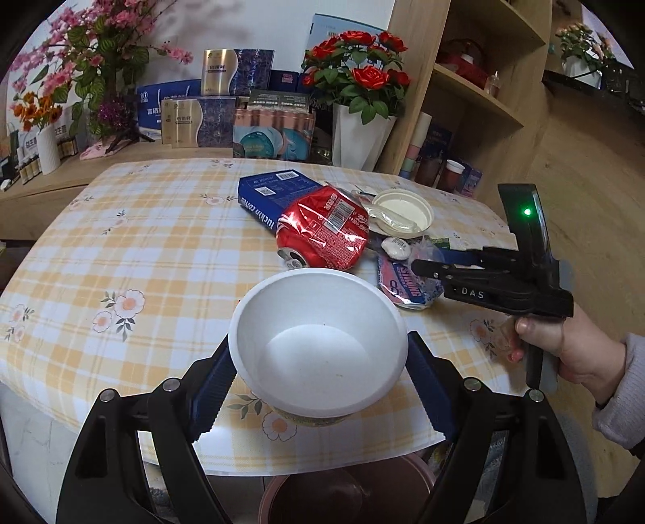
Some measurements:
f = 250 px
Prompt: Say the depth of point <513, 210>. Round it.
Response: 15 cm

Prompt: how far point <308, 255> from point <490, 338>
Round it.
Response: 27 cm

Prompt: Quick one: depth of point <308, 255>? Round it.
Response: 25 cm

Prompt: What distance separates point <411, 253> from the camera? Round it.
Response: 31 cm

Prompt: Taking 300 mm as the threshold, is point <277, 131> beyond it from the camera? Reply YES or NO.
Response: YES

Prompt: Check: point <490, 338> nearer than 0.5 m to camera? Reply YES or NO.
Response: YES

